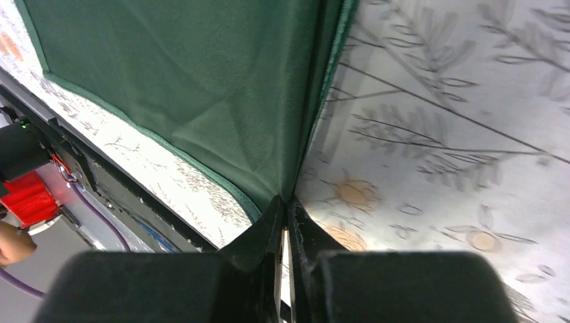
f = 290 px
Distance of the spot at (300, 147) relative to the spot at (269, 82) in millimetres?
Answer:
approximately 30 mm
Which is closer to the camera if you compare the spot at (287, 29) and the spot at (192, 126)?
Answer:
the spot at (287, 29)
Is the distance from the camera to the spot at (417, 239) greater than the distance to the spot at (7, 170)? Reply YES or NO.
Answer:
NO
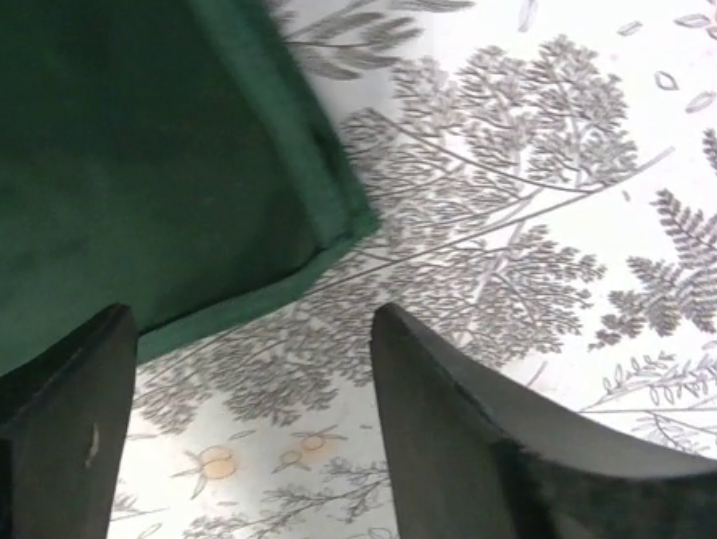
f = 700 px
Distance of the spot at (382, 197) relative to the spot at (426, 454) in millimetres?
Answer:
approximately 81 mm
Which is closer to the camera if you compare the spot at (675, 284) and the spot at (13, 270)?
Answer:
the spot at (13, 270)
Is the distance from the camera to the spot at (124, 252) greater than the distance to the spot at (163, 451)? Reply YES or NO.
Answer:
NO
